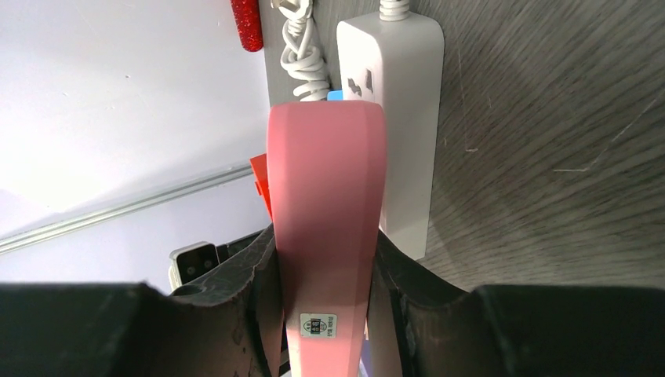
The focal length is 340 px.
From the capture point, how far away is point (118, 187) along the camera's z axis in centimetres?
88.1

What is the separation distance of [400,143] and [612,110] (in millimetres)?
88

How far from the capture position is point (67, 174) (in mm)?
749

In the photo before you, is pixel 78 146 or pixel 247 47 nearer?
pixel 247 47

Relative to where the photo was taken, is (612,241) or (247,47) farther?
(247,47)

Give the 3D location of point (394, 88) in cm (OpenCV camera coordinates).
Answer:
(2.6, -4.4, 14.8)

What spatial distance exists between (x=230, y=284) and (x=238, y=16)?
1.725ft

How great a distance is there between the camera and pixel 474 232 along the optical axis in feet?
0.56

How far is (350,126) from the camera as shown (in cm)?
9.5

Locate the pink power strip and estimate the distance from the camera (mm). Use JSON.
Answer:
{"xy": [325, 197], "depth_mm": 98}

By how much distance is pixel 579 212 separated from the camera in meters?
0.11

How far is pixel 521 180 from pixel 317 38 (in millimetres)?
227

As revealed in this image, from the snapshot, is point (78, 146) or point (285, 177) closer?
point (285, 177)

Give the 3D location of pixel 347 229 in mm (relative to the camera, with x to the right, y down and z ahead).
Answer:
(4, 12, 103)

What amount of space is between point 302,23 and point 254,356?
272 millimetres

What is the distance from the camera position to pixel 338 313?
0.403ft

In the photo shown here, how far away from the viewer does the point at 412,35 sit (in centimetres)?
14.2

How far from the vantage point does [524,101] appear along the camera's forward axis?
0.387 feet
